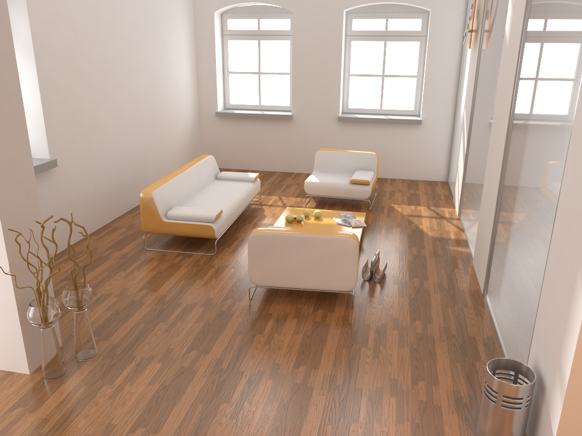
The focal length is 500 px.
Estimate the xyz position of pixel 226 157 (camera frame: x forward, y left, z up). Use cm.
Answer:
(895, 115, 107)

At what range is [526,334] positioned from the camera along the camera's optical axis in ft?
10.3

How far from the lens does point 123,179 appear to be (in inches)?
256

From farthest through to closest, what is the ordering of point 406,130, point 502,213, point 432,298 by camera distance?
point 406,130 > point 432,298 > point 502,213

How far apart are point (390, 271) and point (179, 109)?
184 inches

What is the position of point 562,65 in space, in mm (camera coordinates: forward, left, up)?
(2836, -1527, 862)

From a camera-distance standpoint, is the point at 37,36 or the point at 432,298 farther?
the point at 37,36

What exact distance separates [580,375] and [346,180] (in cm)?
480

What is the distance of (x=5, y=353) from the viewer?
11.0 ft

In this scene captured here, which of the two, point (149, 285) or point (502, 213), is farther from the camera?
point (149, 285)

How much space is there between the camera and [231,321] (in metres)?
4.06

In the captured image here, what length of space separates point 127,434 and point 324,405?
1.17 m

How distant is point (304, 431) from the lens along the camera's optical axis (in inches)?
114

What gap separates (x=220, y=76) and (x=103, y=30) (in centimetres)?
304

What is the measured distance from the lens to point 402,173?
8389 millimetres

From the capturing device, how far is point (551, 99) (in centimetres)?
299

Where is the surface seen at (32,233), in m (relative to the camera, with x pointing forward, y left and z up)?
(3.16, 1.62, -0.10)

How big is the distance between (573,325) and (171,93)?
6663mm

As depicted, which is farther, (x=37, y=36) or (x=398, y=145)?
(x=398, y=145)

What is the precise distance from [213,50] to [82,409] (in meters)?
6.64

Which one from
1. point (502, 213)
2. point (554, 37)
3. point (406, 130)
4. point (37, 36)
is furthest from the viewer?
point (406, 130)

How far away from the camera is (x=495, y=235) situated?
4.25m

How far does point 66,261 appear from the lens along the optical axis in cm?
512
